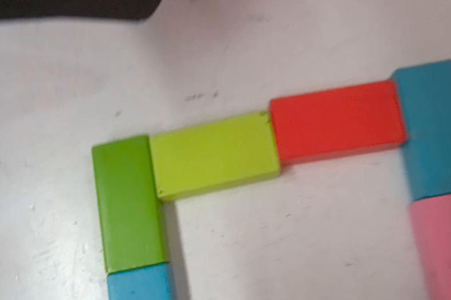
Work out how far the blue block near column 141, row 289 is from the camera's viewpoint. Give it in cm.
Around 17.5 cm
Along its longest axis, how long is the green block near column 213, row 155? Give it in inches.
Around 2.3 in
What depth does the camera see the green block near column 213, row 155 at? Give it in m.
Around 0.180 m
